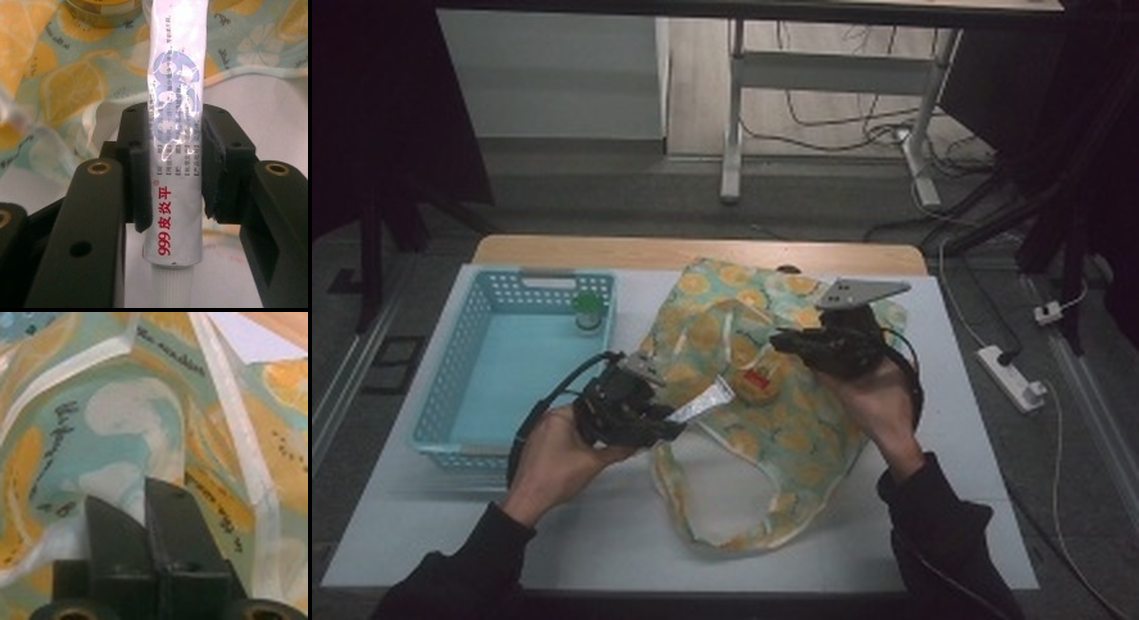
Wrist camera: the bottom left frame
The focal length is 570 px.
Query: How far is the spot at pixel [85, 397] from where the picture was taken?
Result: roughly 16.8 centimetres
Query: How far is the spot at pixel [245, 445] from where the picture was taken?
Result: roughly 15.7 centimetres
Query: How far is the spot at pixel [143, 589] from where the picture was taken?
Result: roughly 8.0 centimetres
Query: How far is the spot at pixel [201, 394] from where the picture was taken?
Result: roughly 16.5 centimetres
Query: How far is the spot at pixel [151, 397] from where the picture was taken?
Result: roughly 16.7 centimetres
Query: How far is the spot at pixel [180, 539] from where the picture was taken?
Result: roughly 9.0 centimetres
